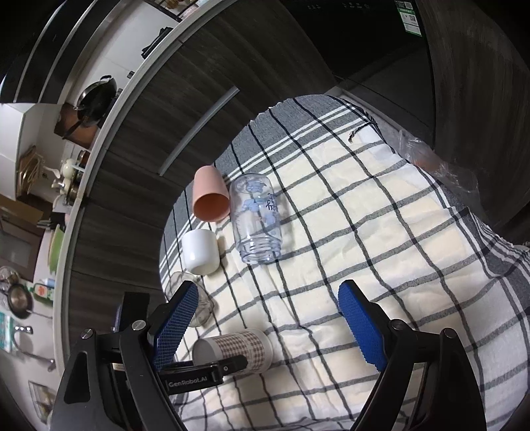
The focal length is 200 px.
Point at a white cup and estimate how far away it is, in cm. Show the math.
Position in the image: (199, 243)
Endpoints: (196, 229), (204, 275)
Span in the image = √((204 - 196)² + (275 - 229)²) = 47 px
Actual span ≈ 8.2 cm
Depth = focal length · actual span / span in the image = 200 · 8.2 / 47 = 34.9 cm
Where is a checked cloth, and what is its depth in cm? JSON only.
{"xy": [361, 214], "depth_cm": 23.6}
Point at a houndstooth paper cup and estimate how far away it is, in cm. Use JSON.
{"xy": [251, 343], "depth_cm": 23.5}
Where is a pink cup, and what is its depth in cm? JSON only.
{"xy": [210, 192], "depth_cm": 33.6}
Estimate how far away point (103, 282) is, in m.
0.72
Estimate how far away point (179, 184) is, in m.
1.05
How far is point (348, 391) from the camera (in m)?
0.17
